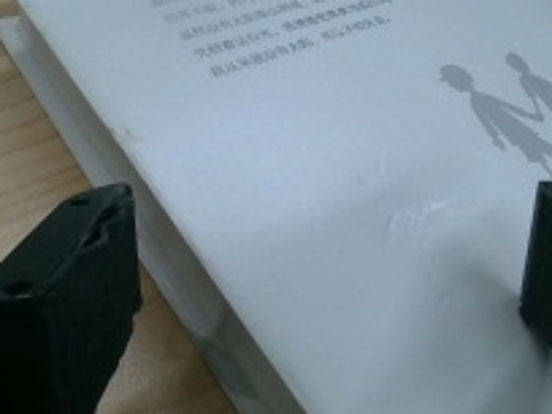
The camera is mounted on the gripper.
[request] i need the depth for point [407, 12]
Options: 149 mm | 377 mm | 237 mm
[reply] 149 mm
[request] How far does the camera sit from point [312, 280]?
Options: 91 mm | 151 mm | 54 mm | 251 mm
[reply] 91 mm
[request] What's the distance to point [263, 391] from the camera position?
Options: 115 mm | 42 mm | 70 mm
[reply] 115 mm
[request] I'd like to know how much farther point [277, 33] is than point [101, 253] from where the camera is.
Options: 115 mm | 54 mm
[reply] 54 mm
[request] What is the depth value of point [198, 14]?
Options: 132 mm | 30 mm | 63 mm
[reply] 132 mm
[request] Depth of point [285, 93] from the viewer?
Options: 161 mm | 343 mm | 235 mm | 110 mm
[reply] 110 mm
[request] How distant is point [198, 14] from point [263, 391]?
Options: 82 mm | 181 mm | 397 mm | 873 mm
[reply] 82 mm
